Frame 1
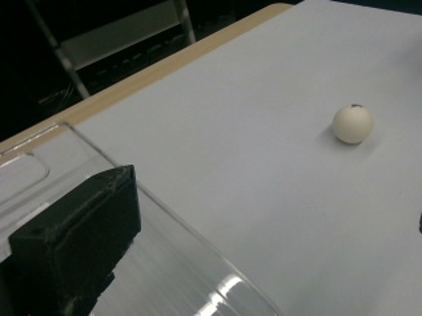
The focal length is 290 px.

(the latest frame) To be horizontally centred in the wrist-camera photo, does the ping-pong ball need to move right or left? left
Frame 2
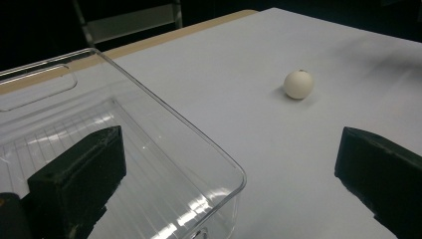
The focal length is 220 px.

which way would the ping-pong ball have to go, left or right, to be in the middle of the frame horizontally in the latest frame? left
